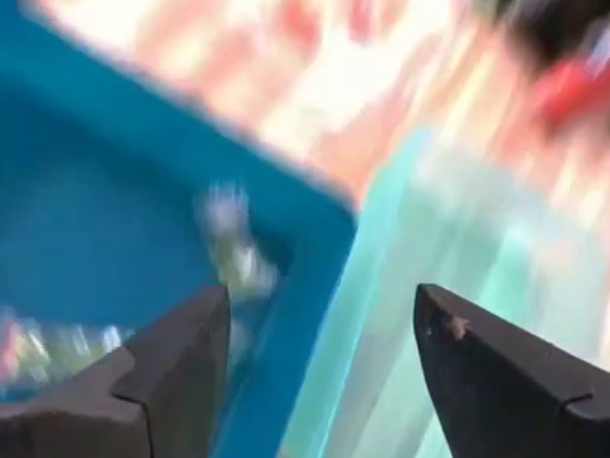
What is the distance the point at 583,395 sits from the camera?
0.063 m

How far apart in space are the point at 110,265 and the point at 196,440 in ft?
0.775

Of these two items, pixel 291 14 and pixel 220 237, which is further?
pixel 291 14

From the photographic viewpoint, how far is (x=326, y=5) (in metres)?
0.437

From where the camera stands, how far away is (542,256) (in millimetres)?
452

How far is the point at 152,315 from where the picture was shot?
29.3cm

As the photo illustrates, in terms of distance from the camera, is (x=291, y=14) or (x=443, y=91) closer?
(x=291, y=14)

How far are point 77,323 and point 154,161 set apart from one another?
11.4cm

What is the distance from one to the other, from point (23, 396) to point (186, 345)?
232 mm

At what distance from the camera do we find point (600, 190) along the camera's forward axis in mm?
522

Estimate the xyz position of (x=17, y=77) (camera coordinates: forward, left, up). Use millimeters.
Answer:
(294, 180, 95)

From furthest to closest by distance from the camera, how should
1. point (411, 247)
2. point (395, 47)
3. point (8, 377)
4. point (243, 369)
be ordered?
1. point (395, 47)
2. point (411, 247)
3. point (243, 369)
4. point (8, 377)

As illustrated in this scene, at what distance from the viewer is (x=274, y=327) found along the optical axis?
309 mm

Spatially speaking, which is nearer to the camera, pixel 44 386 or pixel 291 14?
pixel 44 386

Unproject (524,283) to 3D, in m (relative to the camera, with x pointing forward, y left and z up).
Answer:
(0.434, -0.191, -0.048)

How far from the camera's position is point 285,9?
414 millimetres

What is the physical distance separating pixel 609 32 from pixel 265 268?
389mm

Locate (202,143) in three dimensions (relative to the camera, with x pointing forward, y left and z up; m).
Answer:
(0.293, 0.062, 0.052)

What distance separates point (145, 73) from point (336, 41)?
0.575ft

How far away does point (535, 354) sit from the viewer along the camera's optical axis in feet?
0.240

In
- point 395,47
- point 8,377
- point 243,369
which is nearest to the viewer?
point 8,377

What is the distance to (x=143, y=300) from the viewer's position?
0.964ft

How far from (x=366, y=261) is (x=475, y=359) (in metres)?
0.293
